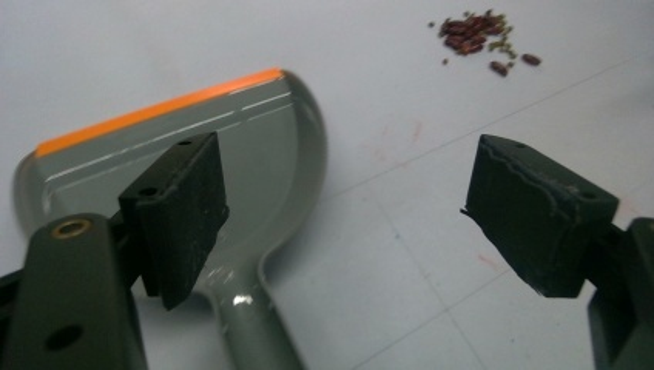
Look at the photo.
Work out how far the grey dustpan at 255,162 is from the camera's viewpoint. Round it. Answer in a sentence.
It's roughly 22 centimetres from the lens.
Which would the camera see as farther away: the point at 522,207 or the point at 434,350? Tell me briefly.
Looks like the point at 434,350.
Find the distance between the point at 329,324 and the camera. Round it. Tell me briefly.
18 centimetres.
